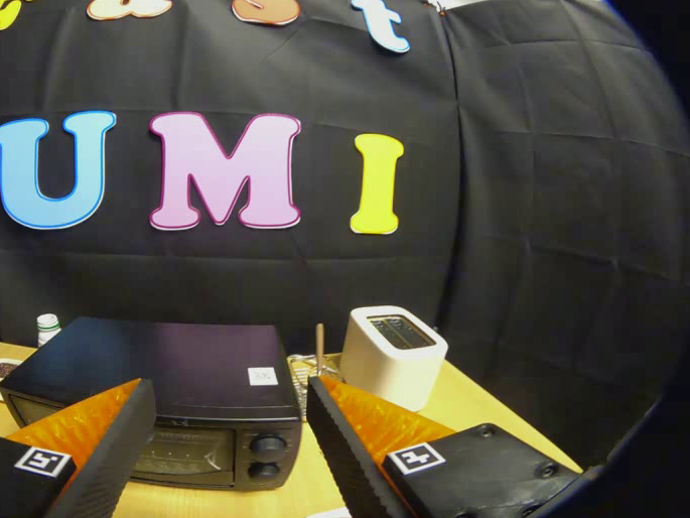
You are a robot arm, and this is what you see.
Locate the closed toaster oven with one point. (176, 403)
